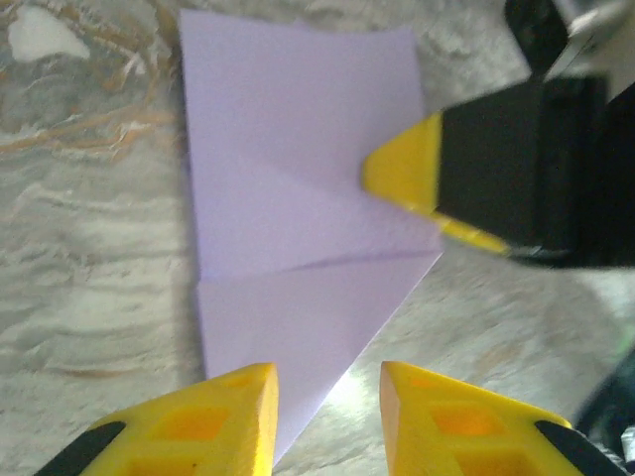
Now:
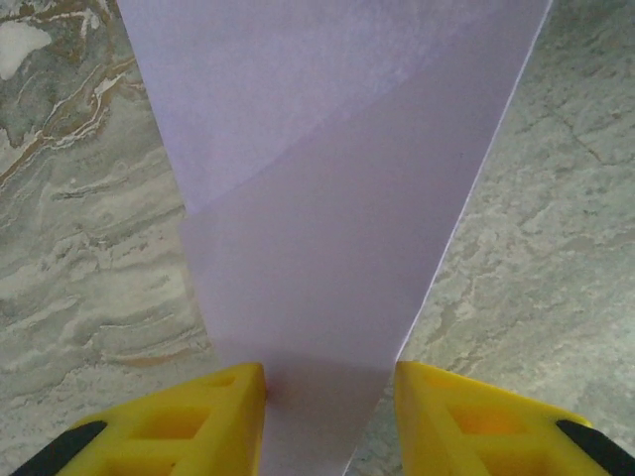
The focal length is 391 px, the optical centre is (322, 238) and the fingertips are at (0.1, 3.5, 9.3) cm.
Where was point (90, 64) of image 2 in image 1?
[124, 100]
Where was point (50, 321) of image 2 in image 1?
out of view
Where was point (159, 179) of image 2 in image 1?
[158, 224]
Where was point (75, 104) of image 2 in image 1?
[96, 125]
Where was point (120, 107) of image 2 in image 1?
[142, 150]
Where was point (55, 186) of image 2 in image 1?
[44, 189]
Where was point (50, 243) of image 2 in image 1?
[18, 241]
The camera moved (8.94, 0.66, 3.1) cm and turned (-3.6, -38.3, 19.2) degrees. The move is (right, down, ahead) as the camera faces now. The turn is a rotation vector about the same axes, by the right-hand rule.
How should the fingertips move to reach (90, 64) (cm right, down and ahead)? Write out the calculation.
In image 1: (124, 100)
Lens distortion: small
Corrected for the turn = (124, 100) rotated by (3.6, 38.3, -19.2) degrees = (361, 114)
Shift in x = 361 - 90 = 271 px
Pixels from centre = 361 - 322 = 39 px
Depth = (focal length * move right - pixels from centre * move ahead) / shift = (391 * 8.94 - 39 * 3.1) / 271 = (3495.54 - 120.9) / 271 = 3374.64 / 271 = 12.5 cm
Right of the camera = (x - centre x) * depth / focal length = (90 - 322) * 12.5 / 391 = -7.4 cm
Down from the camera = (y - centre y) * depth / focal length = (64 - 238) * 12.5 / 391 = -5.6 cm
Offset = (right, down, depth) - fingertips = (-7.4, -5.6, 12.5) - (0.1, 3.5, 9.3) = (-7.5, -9.1, 3.2) cm
Between the fingers? no
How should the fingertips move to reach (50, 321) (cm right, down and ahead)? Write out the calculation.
In image 1: out of view, so can't triangulate
Depth: about 12.2 cm
Right of the camera = (x - centre x) * depth / focal length = (50 - 322) * 12.2 / 391 = -8.5 cm
Down from the camera = (y - centre y) * depth / focal length = (321 - 238) * 12.2 / 391 = 2.6 cm
Offset = (right, down, depth) - fingertips = (-8.5, 2.6, 12.2) - (0.1, 3.5, 9.3) = (-8.6, -0.9, 2.9) cm
Between the fingers? no
